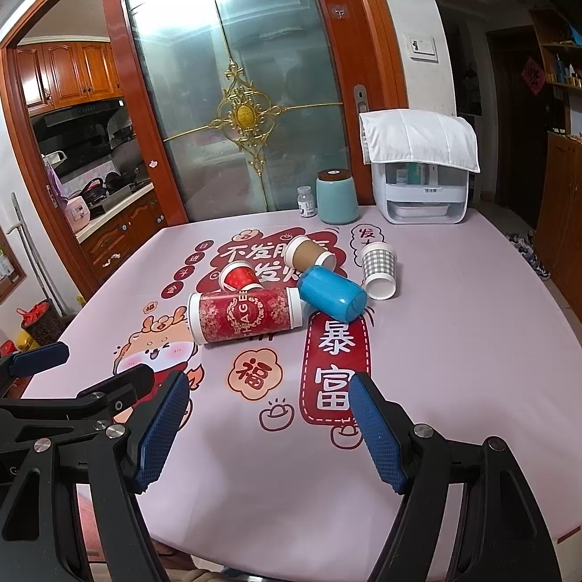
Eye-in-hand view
required jaw opening for the blue cup at x=324, y=289	64 millimeters
object length the blue cup at x=324, y=289	117 millimeters
far object the blue cup at x=324, y=289 vs the small white bottle at x=307, y=205	the small white bottle
distance from the small white bottle at x=307, y=205 to the blue cup at x=324, y=289	430 millimeters
